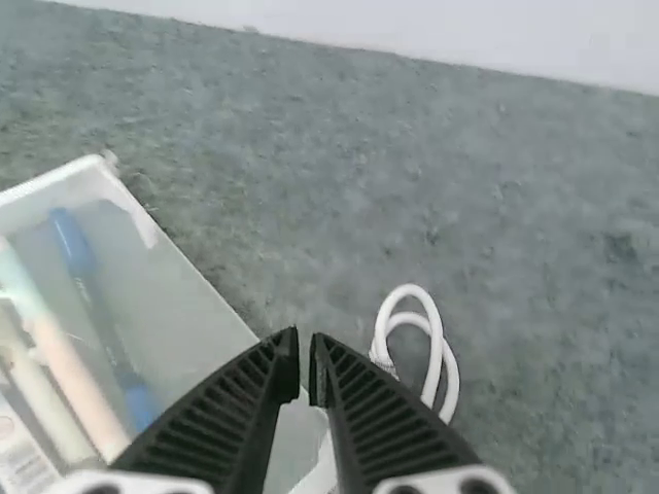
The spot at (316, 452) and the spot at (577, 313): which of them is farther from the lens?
The spot at (577, 313)
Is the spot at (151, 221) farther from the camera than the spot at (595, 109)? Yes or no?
No
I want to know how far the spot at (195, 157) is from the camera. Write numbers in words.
Twenty-nine centimetres
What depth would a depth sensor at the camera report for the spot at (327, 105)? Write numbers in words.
Thirty-five centimetres
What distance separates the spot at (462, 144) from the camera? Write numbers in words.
Thirty-four centimetres
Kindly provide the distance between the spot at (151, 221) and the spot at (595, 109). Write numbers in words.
Thirty-seven centimetres
